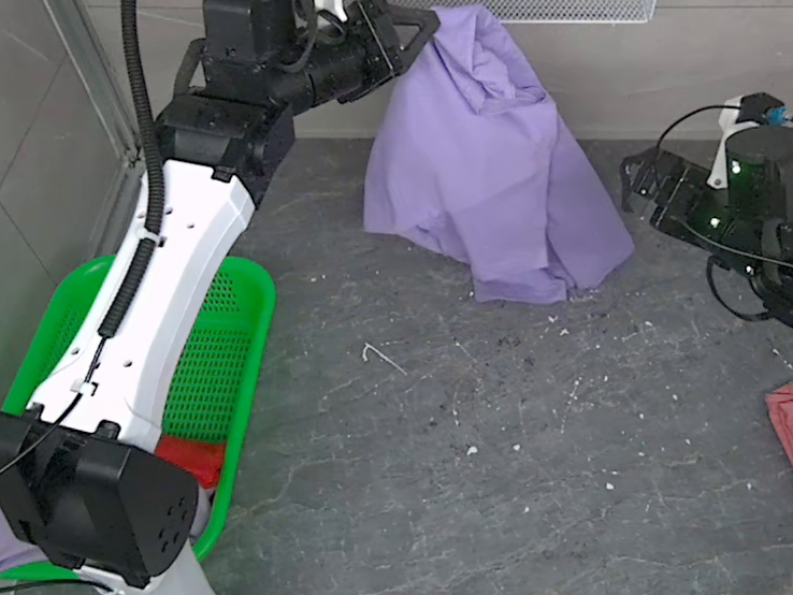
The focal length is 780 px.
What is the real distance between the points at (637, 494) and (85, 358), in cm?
63.4
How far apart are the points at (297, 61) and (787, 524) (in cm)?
71.6
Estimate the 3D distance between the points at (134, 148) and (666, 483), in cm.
92.8
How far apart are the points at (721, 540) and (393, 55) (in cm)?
62.3
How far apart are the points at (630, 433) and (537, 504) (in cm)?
14.0
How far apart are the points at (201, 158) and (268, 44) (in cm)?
9.8
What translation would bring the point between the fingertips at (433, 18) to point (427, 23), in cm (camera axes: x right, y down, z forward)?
-0.5, 0.6, -1.0
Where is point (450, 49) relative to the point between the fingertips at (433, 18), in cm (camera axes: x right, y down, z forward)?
1.6, 3.0, -0.7
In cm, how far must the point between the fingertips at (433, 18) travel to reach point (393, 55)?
10.6
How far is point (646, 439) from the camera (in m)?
0.922
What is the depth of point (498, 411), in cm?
94.4
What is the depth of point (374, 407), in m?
0.948
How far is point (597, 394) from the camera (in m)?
0.958
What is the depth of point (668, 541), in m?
0.850
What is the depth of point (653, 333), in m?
1.011
